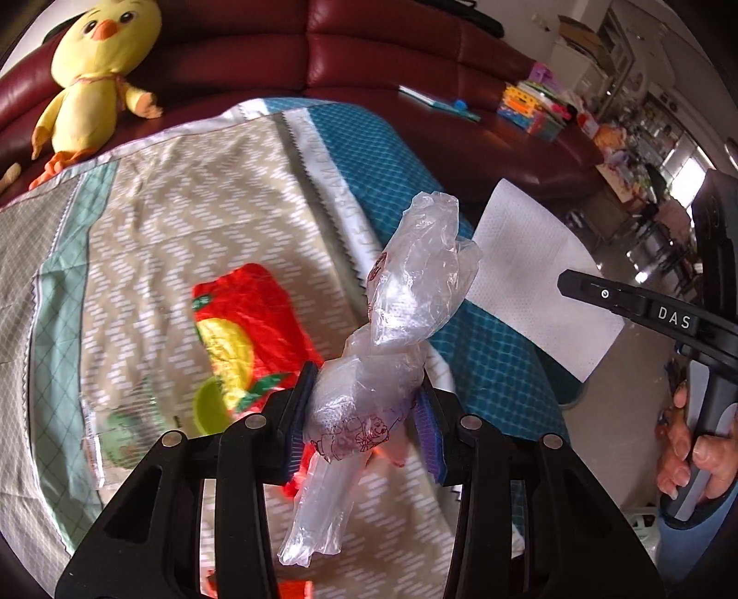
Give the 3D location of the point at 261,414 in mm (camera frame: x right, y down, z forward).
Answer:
(-31, 36, 79)

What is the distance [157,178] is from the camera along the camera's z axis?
28.1cm

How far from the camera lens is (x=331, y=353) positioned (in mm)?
234

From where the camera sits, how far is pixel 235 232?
274mm

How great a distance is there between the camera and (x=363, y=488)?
18.1cm

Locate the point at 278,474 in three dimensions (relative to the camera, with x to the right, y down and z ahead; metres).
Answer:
(-0.022, 0.046, 0.063)

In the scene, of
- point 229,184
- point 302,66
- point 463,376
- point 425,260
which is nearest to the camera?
point 425,260

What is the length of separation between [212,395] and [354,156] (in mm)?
345

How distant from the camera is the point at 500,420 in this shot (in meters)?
0.230

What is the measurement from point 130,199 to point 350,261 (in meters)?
0.288

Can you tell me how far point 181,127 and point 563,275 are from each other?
22.31 inches

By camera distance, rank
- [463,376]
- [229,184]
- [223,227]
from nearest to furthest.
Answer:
1. [463,376]
2. [223,227]
3. [229,184]

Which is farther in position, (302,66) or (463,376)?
(302,66)

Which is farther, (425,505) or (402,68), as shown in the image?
(402,68)

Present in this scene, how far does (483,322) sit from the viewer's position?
28.7 centimetres

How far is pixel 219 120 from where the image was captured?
14.91 inches

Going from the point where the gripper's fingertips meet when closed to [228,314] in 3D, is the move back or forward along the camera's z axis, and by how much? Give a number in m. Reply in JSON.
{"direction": "forward", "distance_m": 0.069}

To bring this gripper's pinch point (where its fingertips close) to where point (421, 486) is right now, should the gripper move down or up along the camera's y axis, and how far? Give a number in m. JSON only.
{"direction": "down", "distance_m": 0.115}

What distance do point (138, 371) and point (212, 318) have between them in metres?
0.089

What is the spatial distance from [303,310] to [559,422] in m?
0.305

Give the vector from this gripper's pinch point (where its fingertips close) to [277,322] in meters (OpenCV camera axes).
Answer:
(-0.061, -0.018, 0.073)

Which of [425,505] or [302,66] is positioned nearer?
[425,505]

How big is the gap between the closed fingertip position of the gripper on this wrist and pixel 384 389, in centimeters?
3.6

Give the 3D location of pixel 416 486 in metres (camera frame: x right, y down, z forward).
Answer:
(0.045, 0.148, 0.187)

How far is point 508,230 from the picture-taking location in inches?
7.09

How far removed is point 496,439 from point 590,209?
2089 millimetres

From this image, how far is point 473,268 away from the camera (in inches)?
4.31
